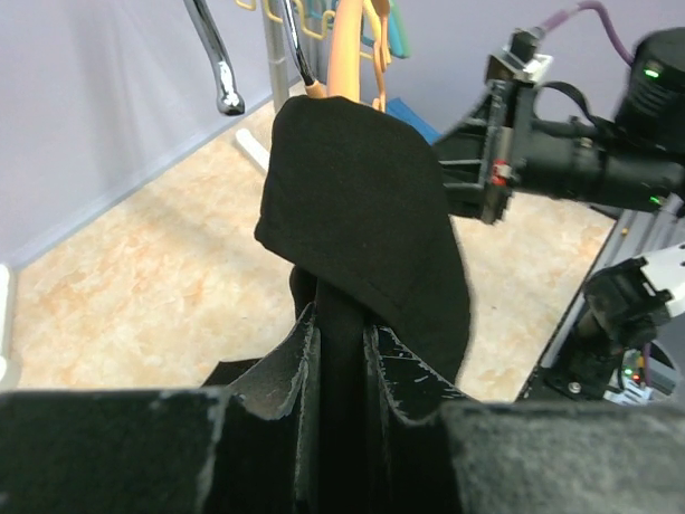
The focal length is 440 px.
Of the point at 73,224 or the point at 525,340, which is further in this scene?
the point at 73,224

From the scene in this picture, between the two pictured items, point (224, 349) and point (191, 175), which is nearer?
point (224, 349)

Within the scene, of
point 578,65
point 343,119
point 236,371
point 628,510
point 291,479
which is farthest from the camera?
point 578,65

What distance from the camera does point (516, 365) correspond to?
589 millimetres

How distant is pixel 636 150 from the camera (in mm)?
297

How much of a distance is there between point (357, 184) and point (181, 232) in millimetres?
666

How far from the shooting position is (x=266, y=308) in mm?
641

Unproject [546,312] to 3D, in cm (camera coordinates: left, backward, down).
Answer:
(-30.0, -63.7, 8.1)

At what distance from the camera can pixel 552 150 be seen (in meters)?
0.311

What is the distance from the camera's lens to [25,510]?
2.9 cm

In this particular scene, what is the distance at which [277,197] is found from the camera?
0.382ft

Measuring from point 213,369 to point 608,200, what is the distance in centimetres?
49.4

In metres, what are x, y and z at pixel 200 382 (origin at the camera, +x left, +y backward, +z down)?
(0.188, -0.575, 0.167)

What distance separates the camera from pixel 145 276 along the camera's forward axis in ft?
2.218

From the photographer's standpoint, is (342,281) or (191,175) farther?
(191,175)

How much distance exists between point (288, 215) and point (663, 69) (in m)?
0.258

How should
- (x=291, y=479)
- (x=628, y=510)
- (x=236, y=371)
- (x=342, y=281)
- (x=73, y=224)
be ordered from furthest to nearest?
(x=73, y=224) → (x=236, y=371) → (x=342, y=281) → (x=291, y=479) → (x=628, y=510)

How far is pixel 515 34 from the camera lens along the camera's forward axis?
357mm

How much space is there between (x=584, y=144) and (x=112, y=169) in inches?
29.26

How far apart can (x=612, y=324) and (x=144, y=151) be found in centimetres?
78.9

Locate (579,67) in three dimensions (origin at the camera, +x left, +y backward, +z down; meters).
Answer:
(-0.362, -0.662, -0.289)

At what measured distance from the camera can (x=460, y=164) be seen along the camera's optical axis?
33.2cm

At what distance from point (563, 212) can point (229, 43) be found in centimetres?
68.9
